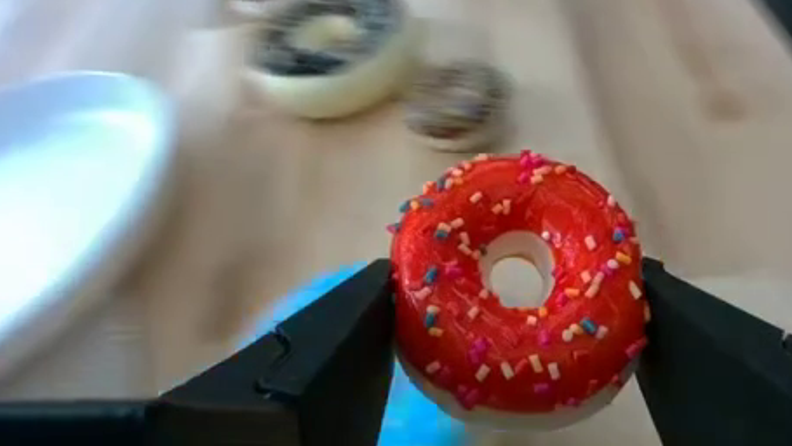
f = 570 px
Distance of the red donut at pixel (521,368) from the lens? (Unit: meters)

About 0.082 m.

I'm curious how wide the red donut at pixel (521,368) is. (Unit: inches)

About 1.6 in.

